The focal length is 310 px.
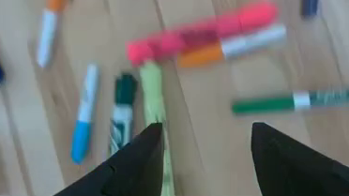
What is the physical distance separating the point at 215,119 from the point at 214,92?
2.2 centimetres

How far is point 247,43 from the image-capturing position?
234 mm

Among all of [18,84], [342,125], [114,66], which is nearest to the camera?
[342,125]

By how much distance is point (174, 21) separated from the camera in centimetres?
25.5

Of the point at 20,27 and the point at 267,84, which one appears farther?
the point at 20,27

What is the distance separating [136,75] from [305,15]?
14.5 cm

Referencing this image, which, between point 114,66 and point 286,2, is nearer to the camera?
point 286,2

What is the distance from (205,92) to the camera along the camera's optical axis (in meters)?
0.254

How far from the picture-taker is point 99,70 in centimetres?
27.3

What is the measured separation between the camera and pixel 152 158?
8.3 cm

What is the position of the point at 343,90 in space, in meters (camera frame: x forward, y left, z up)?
(0.227, -0.127, 0.006)

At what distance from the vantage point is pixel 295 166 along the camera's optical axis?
0.243 feet

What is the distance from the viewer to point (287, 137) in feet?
0.302

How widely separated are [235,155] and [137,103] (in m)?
0.093

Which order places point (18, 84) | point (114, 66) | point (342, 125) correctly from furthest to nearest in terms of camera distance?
point (18, 84)
point (114, 66)
point (342, 125)

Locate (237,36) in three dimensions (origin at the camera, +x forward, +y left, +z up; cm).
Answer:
(23.6, -4.9, 4.8)

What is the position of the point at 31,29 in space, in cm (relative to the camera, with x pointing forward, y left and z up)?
(28.7, 13.6, 6.5)

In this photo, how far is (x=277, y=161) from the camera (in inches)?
3.33

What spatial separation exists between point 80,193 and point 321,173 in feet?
0.172

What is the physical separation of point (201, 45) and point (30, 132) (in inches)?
7.31

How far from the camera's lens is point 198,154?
260 mm

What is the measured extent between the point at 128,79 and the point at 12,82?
125 mm

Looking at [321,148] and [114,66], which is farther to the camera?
[114,66]
